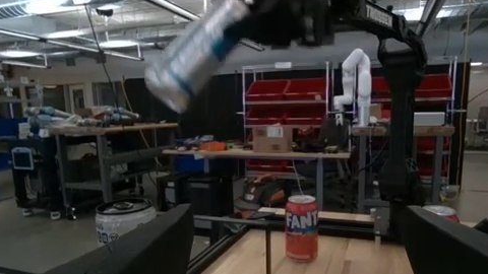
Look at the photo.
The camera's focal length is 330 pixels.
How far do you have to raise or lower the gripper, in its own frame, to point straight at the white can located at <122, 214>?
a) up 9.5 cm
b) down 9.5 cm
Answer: b
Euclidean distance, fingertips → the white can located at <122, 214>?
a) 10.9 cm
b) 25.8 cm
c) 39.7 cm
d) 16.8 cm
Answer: b
